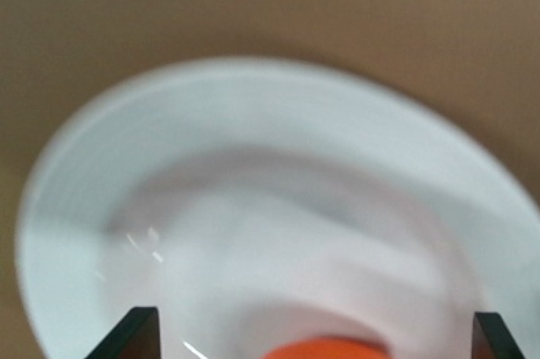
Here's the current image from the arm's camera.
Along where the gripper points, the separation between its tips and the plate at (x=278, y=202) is 47 mm.
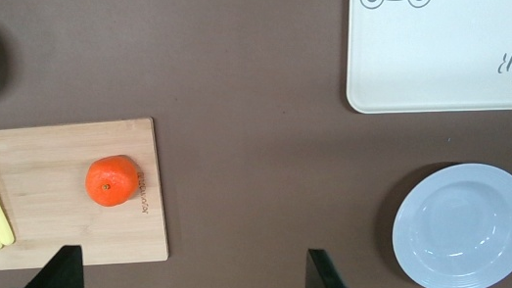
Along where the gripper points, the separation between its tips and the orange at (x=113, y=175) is 374 mm.
